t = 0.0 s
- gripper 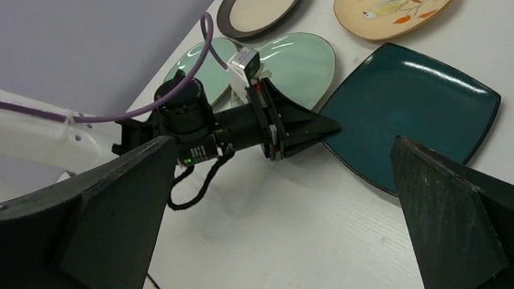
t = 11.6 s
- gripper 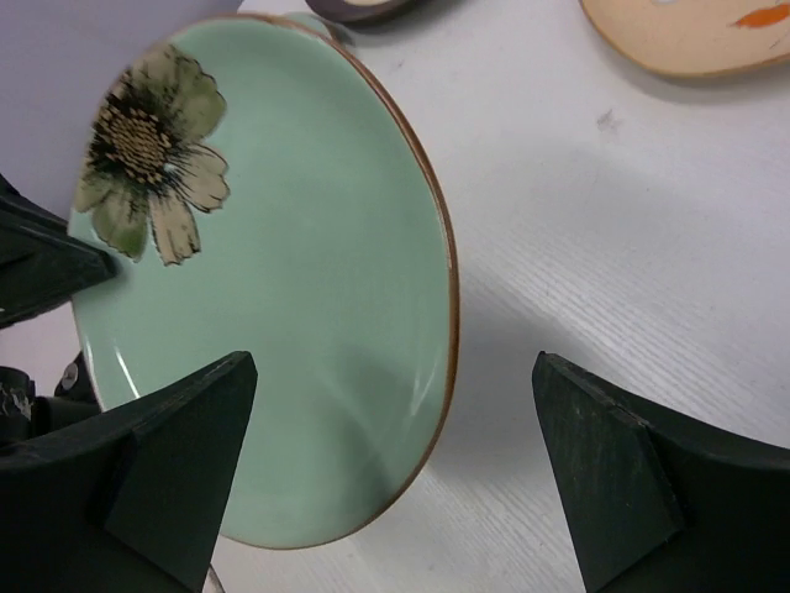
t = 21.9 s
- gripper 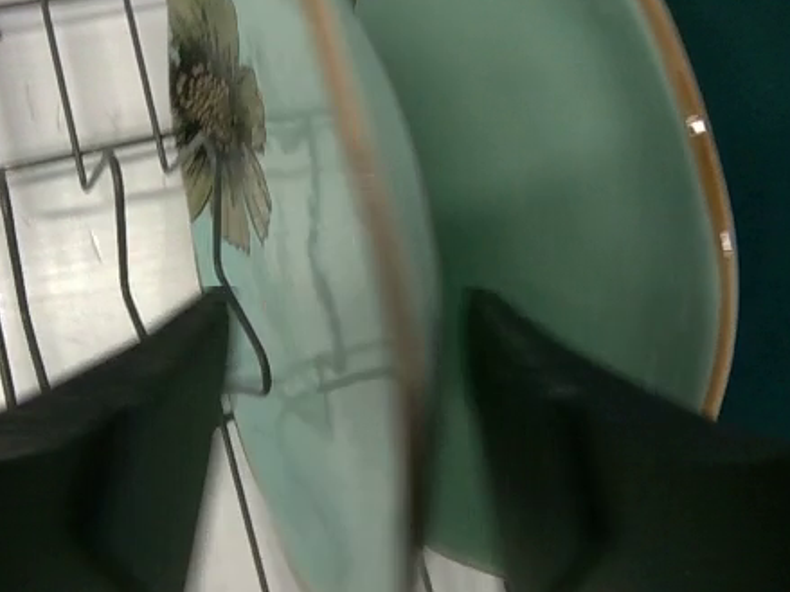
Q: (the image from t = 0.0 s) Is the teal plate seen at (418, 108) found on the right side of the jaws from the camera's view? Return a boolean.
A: true
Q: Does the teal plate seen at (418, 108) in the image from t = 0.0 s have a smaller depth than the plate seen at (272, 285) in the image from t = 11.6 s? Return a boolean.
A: false
